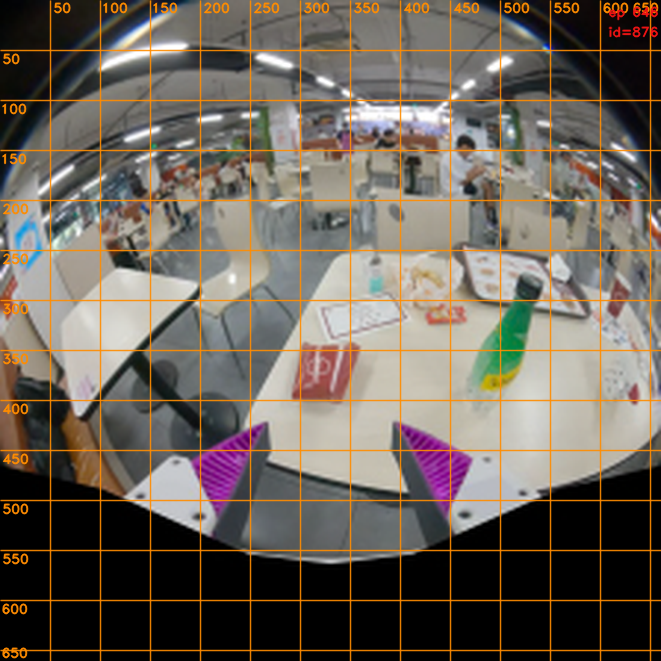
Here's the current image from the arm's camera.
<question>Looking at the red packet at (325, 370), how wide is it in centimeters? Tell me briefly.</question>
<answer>8.5 centimeters or so.</answer>
